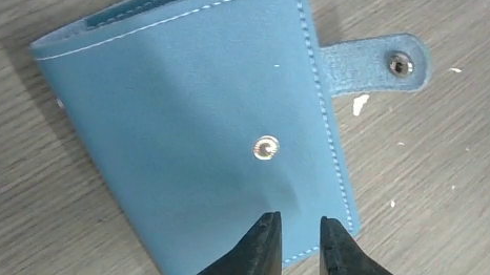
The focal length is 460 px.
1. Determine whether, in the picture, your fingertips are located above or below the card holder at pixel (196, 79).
below
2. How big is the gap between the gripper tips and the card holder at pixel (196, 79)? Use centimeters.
roughly 5.5cm
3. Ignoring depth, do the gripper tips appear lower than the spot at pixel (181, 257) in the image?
no
